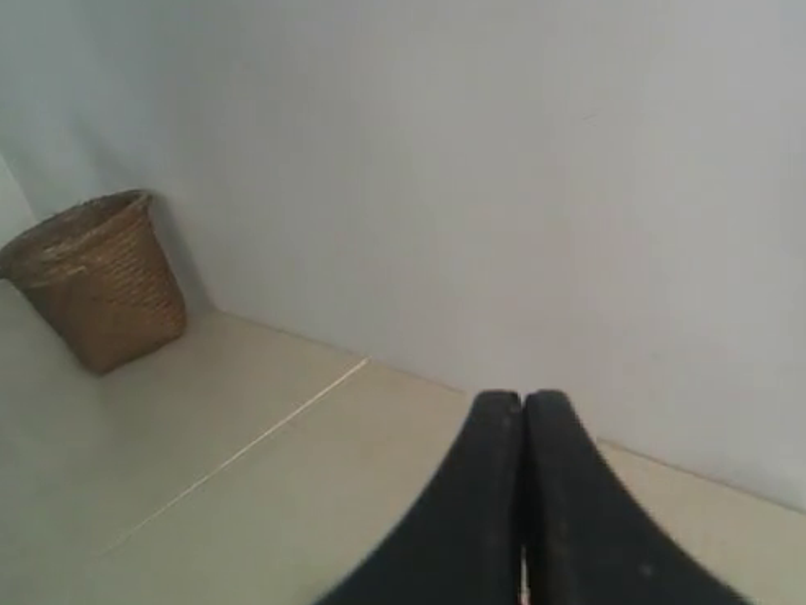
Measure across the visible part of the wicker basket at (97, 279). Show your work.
Actual span ≈ 20.7 cm
Edges: (62, 212), (129, 360)
Span in pixels = √((129 - 62)² + (360 - 212)²) = 162 px
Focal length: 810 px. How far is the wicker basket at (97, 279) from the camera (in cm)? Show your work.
Distance from the camera = focal length · actual span / span in pixels = 810 · 20.7 / 162 = 103.5 cm
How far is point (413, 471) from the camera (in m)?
0.770
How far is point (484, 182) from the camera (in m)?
0.684
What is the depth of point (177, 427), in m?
0.931
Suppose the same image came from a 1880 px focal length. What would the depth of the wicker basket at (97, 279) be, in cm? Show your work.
Distance from the camera = focal length · actual span / span in pixels = 1880 · 20.7 / 162 = 240.2 cm
